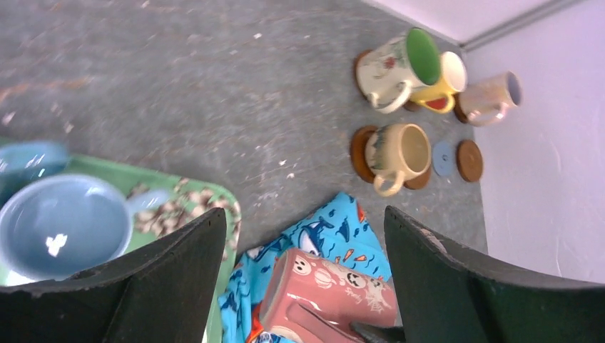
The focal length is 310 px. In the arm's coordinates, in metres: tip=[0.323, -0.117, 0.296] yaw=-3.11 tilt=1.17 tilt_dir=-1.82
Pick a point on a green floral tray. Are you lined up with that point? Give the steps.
Green floral tray: pixel (198, 196)
Where the gripper would land if lowered vertically: (180, 227)
Offset right in the image ≈ 0.018 m
Offset up in the image ≈ 0.040 m
Image right, in the arm's axes = (cos(yaw), sin(yaw)) = (cos(-3.11), sin(-3.11)) = (-1.000, -0.032)
Image up, in the arm's axes = (-sin(yaw), cos(yaw)) = (0.032, -1.000)
Move = offset right · image right + offset up · image up = 0.018 · (-1.000, -0.032) + 0.040 · (0.032, -1.000) = (-0.017, -0.041) m
New position = tip + move = (0.323, -0.117) + (-0.017, -0.041) = (0.306, -0.158) m
Length of the move = √((-0.017)² + (-0.041)²) = 0.044 m
Lined up (within 0.02 m)? 0.044 ≥ 0.02, so no
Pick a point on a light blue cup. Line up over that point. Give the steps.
Light blue cup: pixel (34, 160)
Where the gripper would land if lowered vertically: (180, 227)
Offset right in the image ≈ -0.131 m
Offset up in the image ≈ 0.046 m
Image right, in the arm's axes = (cos(yaw), sin(yaw)) = (cos(-3.11), sin(-3.11)) = (-1.000, -0.032)
Image up, in the arm's axes = (-sin(yaw), cos(yaw)) = (0.032, -1.000)
Move = offset right · image right + offset up · image up = -0.131 · (-1.000, -0.032) + 0.046 · (0.032, -1.000) = (0.132, -0.042) m
New position = tip + move = (0.323, -0.117) + (0.132, -0.042) = (0.455, -0.159) m
Length of the move = √(0.132² + (-0.042)²) = 0.139 m
Lined up before the move (within 0.02 m)? 0.139 ≥ 0.02, so no
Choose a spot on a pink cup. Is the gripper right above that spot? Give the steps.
Pink cup: pixel (322, 296)
Where the gripper would land if lowered vertically: (180, 227)
Offset right in the image ≈ 0.095 m
Offset up in the image ≈ -0.066 m
Image right, in the arm's axes = (cos(yaw), sin(yaw)) = (cos(-3.11), sin(-3.11)) = (-1.000, -0.032)
Image up, in the arm's axes = (-sin(yaw), cos(yaw)) = (0.032, -1.000)
Move = offset right · image right + offset up · image up = 0.095 · (-1.000, -0.032) + (-0.066) · (0.032, -1.000) = (-0.097, 0.063) m
New position = tip + move = (0.323, -0.117) + (-0.097, 0.063) = (0.226, -0.054) m
Length of the move = √((-0.097)² + 0.063²) = 0.116 m
Lined up (within 0.02 m)? 0.116 ≥ 0.02, so no
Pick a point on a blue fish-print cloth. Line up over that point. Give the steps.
Blue fish-print cloth: pixel (332, 234)
Where the gripper would land if lowered vertically: (180, 227)
Offset right in the image ≈ 0.207 m
Offset up in the image ≈ -0.008 m
Image right, in the arm's axes = (cos(yaw), sin(yaw)) = (cos(-3.11), sin(-3.11)) = (-1.000, -0.032)
Image up, in the arm's axes = (-sin(yaw), cos(yaw)) = (0.032, -1.000)
Move = offset right · image right + offset up · image up = 0.207 · (-1.000, -0.032) + (-0.008) · (0.032, -1.000) = (-0.207, 0.001) m
New position = tip + move = (0.323, -0.117) + (-0.207, 0.001) = (0.116, -0.116) m
Length of the move = √((-0.207)² + 0.001²) = 0.207 m
Lined up before the move (within 0.02 m)? 0.207 ≥ 0.02, so no
